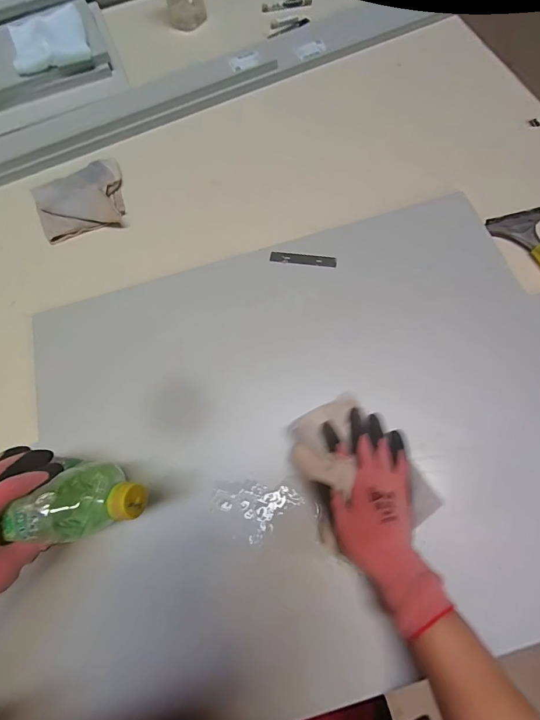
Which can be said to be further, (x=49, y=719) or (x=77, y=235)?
(x=77, y=235)

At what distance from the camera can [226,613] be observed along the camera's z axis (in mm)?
388

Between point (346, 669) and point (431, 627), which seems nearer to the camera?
point (431, 627)

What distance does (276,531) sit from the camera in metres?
0.412

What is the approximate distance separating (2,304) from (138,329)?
22.5cm

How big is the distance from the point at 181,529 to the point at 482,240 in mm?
583

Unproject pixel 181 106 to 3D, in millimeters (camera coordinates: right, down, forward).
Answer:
(-169, -486, 687)

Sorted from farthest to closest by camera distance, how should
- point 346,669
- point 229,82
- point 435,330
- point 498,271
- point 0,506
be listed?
point 229,82 → point 435,330 → point 498,271 → point 346,669 → point 0,506

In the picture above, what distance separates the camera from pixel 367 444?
40.3cm

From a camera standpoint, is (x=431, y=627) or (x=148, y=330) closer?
(x=431, y=627)

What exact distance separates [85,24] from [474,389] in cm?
102.4

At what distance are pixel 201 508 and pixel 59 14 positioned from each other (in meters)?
0.974

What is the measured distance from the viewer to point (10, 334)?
57.4 cm

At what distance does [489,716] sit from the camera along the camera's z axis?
0.851ft

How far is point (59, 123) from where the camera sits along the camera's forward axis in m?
0.745

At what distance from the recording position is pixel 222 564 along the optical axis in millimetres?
409

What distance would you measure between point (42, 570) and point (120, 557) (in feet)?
0.285

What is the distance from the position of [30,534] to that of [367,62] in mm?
905

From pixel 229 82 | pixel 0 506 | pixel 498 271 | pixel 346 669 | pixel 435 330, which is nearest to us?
pixel 0 506

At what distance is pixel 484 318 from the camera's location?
0.562 meters

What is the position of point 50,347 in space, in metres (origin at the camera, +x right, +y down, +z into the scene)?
(-0.328, -0.018, 0.538)

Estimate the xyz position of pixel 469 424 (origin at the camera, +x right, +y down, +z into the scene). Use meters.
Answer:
(0.327, 0.107, 0.586)

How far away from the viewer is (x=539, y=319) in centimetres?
50.7
